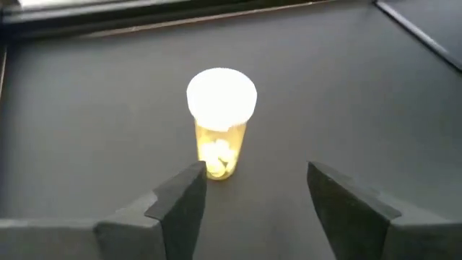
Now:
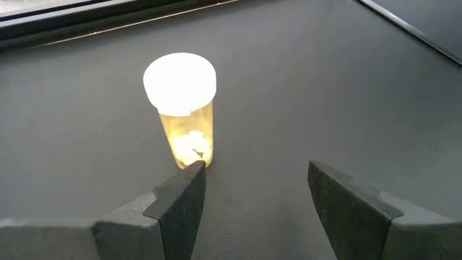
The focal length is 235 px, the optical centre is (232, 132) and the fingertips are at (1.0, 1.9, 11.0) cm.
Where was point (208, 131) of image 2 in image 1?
[236, 142]
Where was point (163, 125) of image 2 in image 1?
[197, 135]
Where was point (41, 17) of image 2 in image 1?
[78, 11]
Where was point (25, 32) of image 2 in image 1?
[61, 23]
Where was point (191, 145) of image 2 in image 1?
[220, 155]
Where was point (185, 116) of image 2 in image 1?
[223, 131]
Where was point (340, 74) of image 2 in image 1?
[366, 90]
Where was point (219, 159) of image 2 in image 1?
[241, 168]
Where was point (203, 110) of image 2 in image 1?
[237, 126]
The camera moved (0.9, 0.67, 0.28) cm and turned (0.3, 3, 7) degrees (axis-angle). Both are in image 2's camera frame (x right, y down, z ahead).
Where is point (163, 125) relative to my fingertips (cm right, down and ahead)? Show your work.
Match in image 1: (197, 135)
Lens distortion: small
Without the rotation = (197, 135) rotated by (-0.3, -3, -7) degrees = (185, 141)
Disparity in x = 185 − 163 = 22 px
Pixels from centre = 185 − 232 = -47 px
Depth = (focal length × move right − pixels from centre × move ahead) ÷ disparity = (235 × 0.9 − (-47) × 0.28) ÷ 22 = (211.5 − (-13.16)) ÷ 22 = 224.66 ÷ 22 = 10.2 cm
Right of the camera = (x − centre x) × depth ÷ focal length = (163 − 232) × 10.2 ÷ 235 = -3.0 cm
Down from the camera = (y − centre y) × depth ÷ focal length = (125 − 132) × 10.2 ÷ 235 = -0.3 cm
Offset = (right, down, depth) − fingertips = (-3.0, -0.3, 10.2) − (1.0, 1.9, 11.0) = (-4.0, -2.2, -0.8) cm
Is that point where the fingertips would close? no
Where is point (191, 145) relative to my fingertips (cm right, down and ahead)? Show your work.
Match in image 1: (220, 155)
Lens distortion: small
Without the rotation = (220, 155) rotated by (-0.3, -3, -7) degrees = (211, 158)
Disparity in x = 211 − 191 = 20 px
Pixels from centre = 211 − 232 = -21 px
Depth = (focal length × move right − pixels from centre × move ahead) ÷ disparity = (235 × 0.9 − (-21) × 0.28) ÷ 20 = (211.5 − (-5.88)) ÷ 20 = 217.38 ÷ 20 = 10.9 cm
Right of the camera = (x − centre x) × depth ÷ focal length = (191 − 232) × 10.9 ÷ 235 = -1.9 cm
Down from the camera = (y − centre y) × depth ÷ focal length = (145 − 132) × 10.9 ÷ 235 = 0.6 cm
Offset = (right, down, depth) − fingertips = (-1.9, 0.6, 10.9) − (1.0, 1.9, 11.0) = (-2.9, -1.3, -0.1) cm
Is that point where the fingertips would close? maybe
